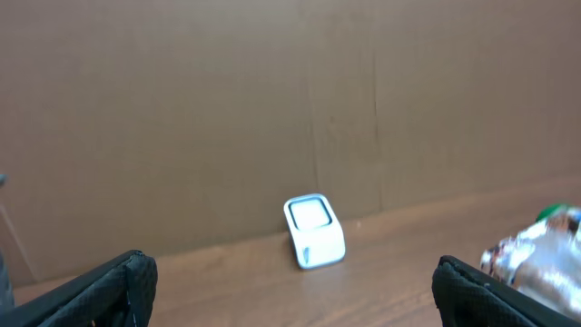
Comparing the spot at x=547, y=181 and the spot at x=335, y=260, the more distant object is the spot at x=547, y=181.
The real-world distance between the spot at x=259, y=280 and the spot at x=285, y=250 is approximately 3.7 inches.
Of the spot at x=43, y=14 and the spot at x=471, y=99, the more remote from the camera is the spot at x=471, y=99.
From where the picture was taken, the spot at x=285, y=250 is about 23.4 inches away.
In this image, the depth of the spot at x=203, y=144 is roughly 23.8 inches.
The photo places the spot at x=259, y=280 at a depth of 20.5 inches.
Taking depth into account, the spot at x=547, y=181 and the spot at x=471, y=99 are 12.3 inches apart.
